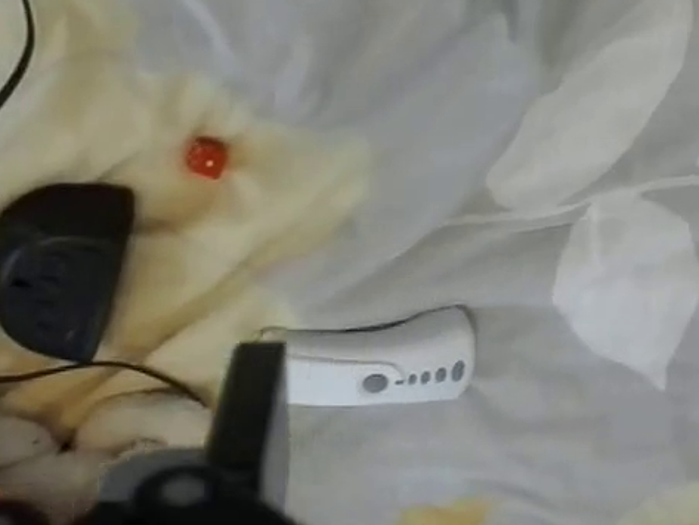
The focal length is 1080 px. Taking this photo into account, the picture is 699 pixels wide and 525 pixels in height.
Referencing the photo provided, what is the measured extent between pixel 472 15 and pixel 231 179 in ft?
0.49

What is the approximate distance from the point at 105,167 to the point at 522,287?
0.840ft

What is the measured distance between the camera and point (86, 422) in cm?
63.2

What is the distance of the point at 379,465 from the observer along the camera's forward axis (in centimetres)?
71.7

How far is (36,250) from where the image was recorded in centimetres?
53.8

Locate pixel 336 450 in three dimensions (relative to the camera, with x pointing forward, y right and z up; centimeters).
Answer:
(70.1, -0.8, -12.2)

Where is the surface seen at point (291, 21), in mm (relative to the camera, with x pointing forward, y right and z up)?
(524, -28, 116)

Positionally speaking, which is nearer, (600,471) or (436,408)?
(436,408)

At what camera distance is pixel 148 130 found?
1.782 feet

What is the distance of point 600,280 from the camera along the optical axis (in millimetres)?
661

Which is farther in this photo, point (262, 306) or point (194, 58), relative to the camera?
point (262, 306)

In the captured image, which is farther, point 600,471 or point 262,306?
point 600,471

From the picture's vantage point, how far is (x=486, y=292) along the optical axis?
64.6cm

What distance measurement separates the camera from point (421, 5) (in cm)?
53.0

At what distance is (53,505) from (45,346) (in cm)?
10.6

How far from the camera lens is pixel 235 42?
0.53 m

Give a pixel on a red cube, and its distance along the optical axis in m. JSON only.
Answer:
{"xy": [206, 158], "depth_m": 0.557}

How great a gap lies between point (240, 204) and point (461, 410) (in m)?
0.22
